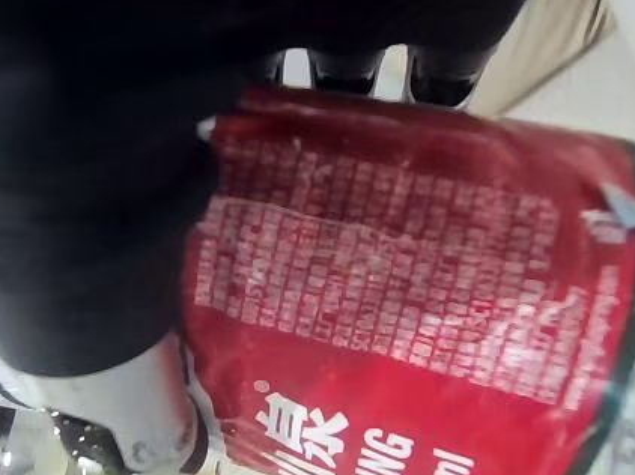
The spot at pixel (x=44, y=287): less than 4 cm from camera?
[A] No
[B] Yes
A
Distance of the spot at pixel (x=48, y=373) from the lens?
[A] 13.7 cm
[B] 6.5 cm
B
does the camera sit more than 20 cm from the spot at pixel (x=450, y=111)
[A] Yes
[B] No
B
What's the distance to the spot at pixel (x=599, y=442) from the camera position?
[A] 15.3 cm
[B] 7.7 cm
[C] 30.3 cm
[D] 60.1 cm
B
